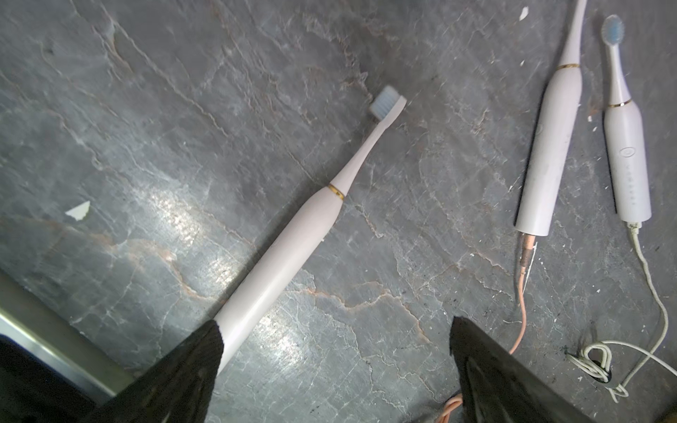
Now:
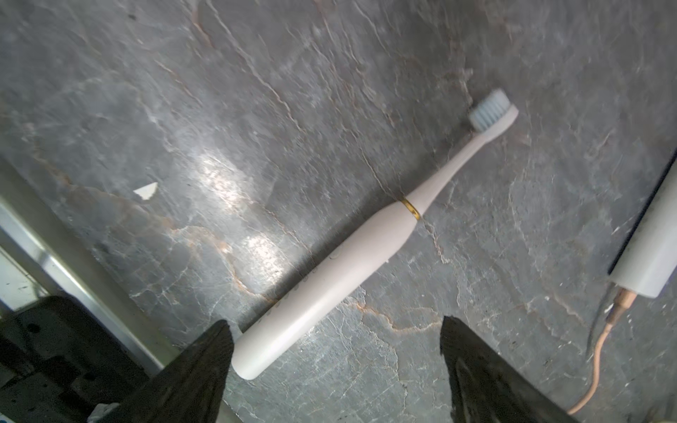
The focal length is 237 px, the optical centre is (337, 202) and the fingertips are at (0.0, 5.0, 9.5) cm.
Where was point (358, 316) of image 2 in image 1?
[311, 301]
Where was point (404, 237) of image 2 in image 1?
[333, 217]
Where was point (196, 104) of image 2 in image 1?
[123, 123]
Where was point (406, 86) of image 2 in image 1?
[315, 90]
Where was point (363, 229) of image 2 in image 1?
[297, 216]
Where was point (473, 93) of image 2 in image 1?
[371, 90]
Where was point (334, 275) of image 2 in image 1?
[276, 260]
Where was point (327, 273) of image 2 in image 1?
[270, 260]
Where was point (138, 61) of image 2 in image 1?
[59, 89]
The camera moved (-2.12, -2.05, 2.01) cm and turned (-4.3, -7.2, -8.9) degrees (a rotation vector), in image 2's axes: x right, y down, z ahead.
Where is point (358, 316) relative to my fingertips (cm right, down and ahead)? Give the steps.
Match in image 1: (311, 301)
Lens distortion: small
With the camera's turn undone = (311, 301) rotated by (4.3, 7.2, 8.9) degrees = (328, 277)
Parallax in y = 277 − 316 = -39 px
Pixels from centre = 277 − 202 = 75 px
Depth = (focal length × move down − pixels from centre × move ahead) / parallax = (237 × (-2.05) − 75 × 2.01) / (-39) = (-485.85 − 150.75) / (-39) = -636.6 / (-39) = 16.3 cm
Right of the camera ≈ 1.4 cm
Down from the camera ≈ 7.4 cm
From the fingertips = (right, down, depth) − fingertips = (1.4, 7.4, 16.3) − (0.0, 5.0, 9.5) = (1.4, 2.4, 6.8) cm
Between the fingers? no
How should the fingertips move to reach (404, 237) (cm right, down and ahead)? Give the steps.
Match in image 1: (333, 217)
Lens distortion: small
With the camera's turn undone = (333, 217) rotated by (4.3, 7.2, 8.9) degrees = (362, 201)
Parallax in x = 362 − 404 = -42 px
Pixels from centre = 362 − 337 = 25 px
Depth = (focal length × move right − pixels from centre × move ahead) / parallax = (237 × (-2.12) − 25 × 2.01) / (-42) = (-502.44 − 50.25) / (-42) = -552.69 / (-42) = 13.2 cm
Right of the camera = (x − centre x) × depth / focal length = (404 − 337) × 13.2 / 237 = 3.7 cm
Down from the camera = (y − centre y) × depth / focal length = (237 − 202) × 13.2 / 237 = 1.9 cm
From the fingertips = (right, down, depth) − fingertips = (3.7, 1.9, 13.2) − (0.0, 5.0, 9.5) = (3.7, -3.1, 3.7) cm
Between the fingers? no
